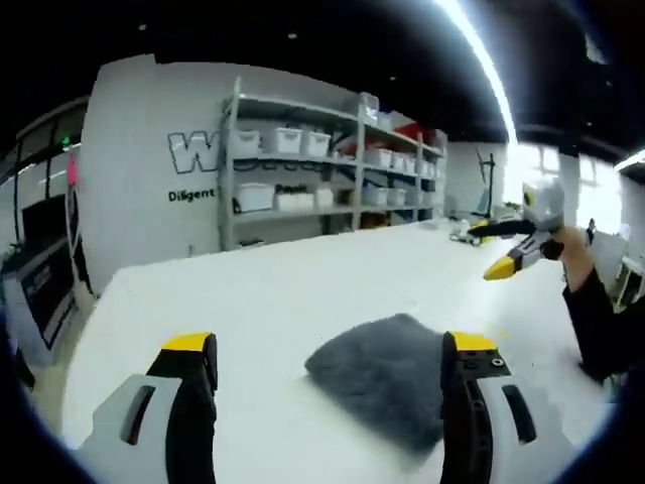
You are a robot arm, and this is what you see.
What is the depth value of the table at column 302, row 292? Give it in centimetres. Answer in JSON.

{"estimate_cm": 48.5}

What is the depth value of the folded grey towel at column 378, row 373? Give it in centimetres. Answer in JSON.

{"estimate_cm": 19.4}

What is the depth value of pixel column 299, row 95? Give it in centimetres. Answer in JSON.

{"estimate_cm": 242.0}

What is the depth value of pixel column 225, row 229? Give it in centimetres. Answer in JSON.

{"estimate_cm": 220.5}

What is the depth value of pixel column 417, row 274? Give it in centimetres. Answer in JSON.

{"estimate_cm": 59.6}

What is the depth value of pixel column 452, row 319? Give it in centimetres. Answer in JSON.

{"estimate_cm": 37.0}

